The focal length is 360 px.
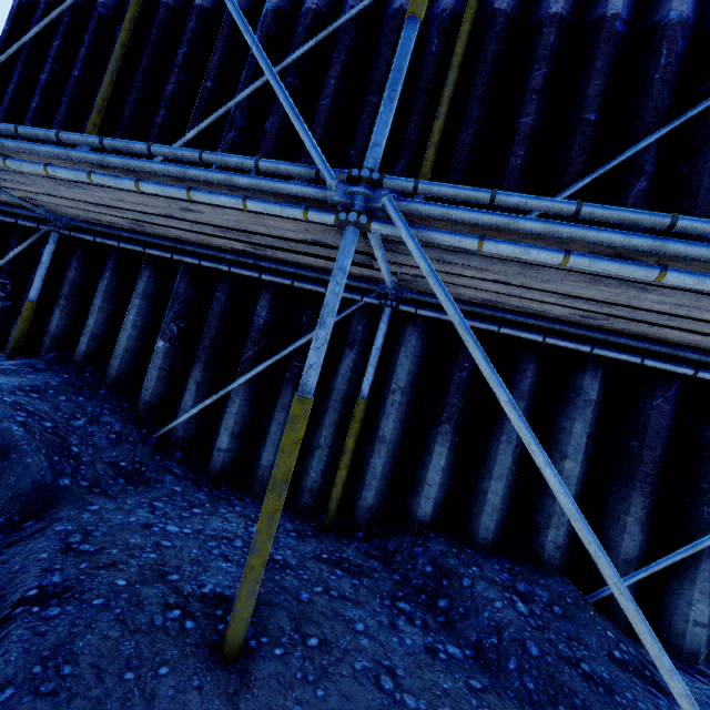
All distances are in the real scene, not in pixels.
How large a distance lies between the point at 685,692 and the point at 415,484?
2.01 m

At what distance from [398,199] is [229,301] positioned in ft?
8.31

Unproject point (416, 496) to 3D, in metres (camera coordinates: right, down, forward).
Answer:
(0.53, 1.22, 3.07)

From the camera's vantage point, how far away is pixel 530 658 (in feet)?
6.51

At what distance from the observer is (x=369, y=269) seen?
2.79 meters

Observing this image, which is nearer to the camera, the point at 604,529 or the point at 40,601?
the point at 40,601

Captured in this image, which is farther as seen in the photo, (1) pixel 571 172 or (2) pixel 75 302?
(2) pixel 75 302

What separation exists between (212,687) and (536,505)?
2.55 m

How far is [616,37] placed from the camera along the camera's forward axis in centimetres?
320

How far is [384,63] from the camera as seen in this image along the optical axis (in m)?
3.63

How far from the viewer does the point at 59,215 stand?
4.09m

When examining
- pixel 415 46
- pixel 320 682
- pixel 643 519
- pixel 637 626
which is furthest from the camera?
pixel 415 46

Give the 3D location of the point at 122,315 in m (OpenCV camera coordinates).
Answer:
(-2.67, -0.45, 4.07)

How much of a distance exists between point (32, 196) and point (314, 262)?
118 inches

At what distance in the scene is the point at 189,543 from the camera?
2.33 m

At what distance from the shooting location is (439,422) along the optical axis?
3.08 m

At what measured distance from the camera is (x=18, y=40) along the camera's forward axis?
16.3 feet

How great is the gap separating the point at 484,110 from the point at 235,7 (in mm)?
2419

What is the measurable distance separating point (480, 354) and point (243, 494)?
2793 millimetres

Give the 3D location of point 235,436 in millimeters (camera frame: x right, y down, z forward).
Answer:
(-1174, 803, 3494)

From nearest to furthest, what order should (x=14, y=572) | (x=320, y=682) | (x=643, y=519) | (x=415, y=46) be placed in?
(x=320, y=682)
(x=14, y=572)
(x=643, y=519)
(x=415, y=46)

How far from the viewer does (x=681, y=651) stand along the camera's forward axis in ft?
8.32

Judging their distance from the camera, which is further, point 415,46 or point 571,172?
point 415,46
